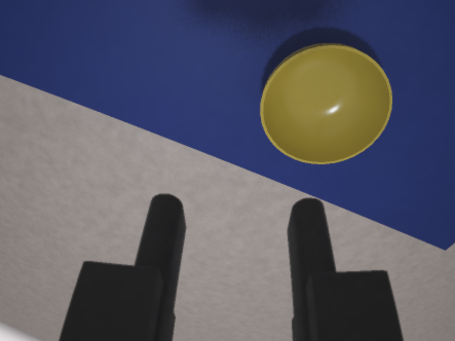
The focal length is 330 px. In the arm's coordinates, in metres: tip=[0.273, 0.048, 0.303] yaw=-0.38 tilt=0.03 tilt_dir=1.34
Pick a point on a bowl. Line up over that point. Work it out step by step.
Bowl: at (326, 104)
Spot straight below the gripper: (243, 19)
Offset right in the picture ≈ 0.099 m
Offset up in the picture ≈ -0.094 m
Picture right, in the arm's axes = (cos(yaw), sin(yaw)) = (cos(-0.38), sin(-0.38)) = (0.929, -0.371)
Picture up, in the arm's axes = (-sin(yaw), cos(yaw)) = (0.371, 0.929)
Move = offset right * picture right + offset up * picture up = 0.099 * (0.929, -0.371) + (-0.094) * (0.371, 0.929) = (0.057, -0.124) m
New position = tip + move = (0.273, 0.048) + (0.057, -0.124) = (0.330, -0.076) m
Length of the move = sqrt(0.057^2 + (-0.124)^2) = 0.136 m
Lined up before the move (within 0.02 m)? 0.136 >= 0.02, so no
